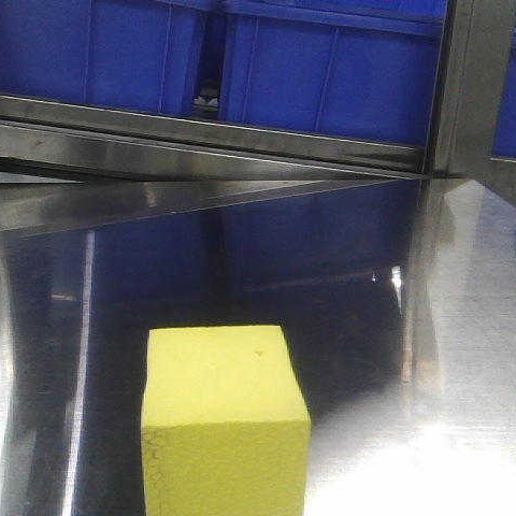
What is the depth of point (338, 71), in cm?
68.9
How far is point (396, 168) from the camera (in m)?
0.707
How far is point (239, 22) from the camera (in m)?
0.676
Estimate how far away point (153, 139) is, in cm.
69.2
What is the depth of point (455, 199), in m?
0.660
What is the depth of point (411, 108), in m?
0.702
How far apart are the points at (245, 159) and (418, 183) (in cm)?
23.0
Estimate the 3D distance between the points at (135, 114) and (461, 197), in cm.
42.4
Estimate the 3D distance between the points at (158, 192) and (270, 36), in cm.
24.6
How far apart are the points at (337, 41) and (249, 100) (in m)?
0.131
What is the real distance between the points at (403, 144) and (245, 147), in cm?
21.6
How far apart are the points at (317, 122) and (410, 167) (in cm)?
13.7
